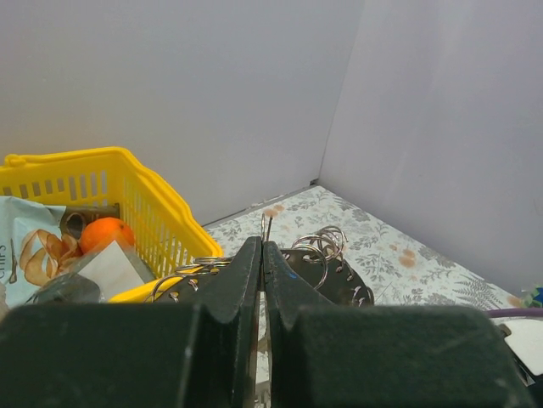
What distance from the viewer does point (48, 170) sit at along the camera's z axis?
478 millimetres

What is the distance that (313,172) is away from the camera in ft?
3.522

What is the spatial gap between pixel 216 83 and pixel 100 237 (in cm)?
36.1

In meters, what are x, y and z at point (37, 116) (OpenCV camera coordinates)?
(-0.321, -0.127, 0.465)

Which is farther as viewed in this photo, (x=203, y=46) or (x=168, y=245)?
(x=203, y=46)

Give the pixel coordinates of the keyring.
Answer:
(327, 246)

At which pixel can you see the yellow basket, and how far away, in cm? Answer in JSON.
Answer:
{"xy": [148, 200], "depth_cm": 46.4}

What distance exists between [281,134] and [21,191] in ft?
1.903

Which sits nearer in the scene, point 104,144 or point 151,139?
point 104,144

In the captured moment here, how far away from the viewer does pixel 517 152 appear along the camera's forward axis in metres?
0.700

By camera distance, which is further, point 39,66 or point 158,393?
point 39,66

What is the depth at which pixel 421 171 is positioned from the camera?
856mm

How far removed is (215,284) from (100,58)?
51.3 cm

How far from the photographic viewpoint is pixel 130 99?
54.5cm

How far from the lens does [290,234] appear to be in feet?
2.688

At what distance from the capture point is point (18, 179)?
0.458 meters

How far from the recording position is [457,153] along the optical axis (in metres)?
0.784

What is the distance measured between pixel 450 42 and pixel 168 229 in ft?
2.408

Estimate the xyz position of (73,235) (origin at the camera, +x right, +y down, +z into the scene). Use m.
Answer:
(-0.299, 0.045, 0.516)

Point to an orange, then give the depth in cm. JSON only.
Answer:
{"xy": [102, 231], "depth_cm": 48.9}
